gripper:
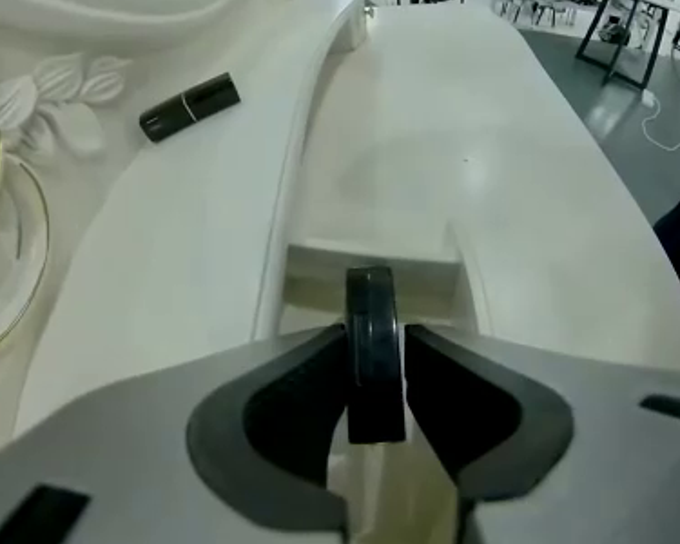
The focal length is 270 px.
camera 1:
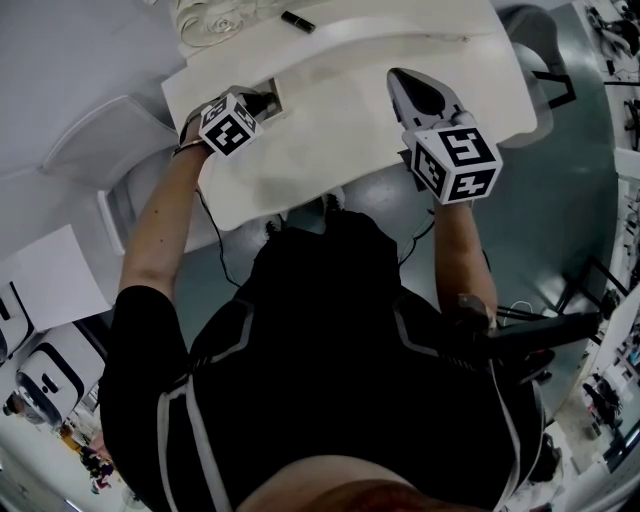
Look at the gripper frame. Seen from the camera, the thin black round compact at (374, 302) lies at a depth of 4.4 inches.
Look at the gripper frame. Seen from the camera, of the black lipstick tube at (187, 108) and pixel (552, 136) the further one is pixel (552, 136).
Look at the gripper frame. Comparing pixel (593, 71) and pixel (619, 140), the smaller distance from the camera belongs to pixel (619, 140).
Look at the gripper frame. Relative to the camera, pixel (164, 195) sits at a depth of 5.8 inches.
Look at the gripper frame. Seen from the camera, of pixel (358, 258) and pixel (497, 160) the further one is pixel (497, 160).
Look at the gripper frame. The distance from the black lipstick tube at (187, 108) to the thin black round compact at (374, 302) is 7.3 inches.
